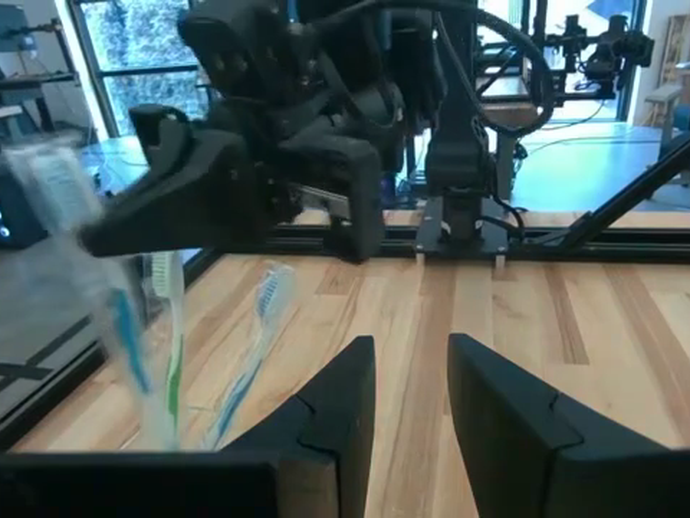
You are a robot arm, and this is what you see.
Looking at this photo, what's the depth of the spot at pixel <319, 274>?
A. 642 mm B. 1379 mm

A.

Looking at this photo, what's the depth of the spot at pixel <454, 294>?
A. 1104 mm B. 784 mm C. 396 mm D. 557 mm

D.

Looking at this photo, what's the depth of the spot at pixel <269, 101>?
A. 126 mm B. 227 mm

B.

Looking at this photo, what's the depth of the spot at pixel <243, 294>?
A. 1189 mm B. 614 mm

B.

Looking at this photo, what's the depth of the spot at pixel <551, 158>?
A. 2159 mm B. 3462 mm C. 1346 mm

B.

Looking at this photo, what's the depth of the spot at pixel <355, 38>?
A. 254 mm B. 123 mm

A.

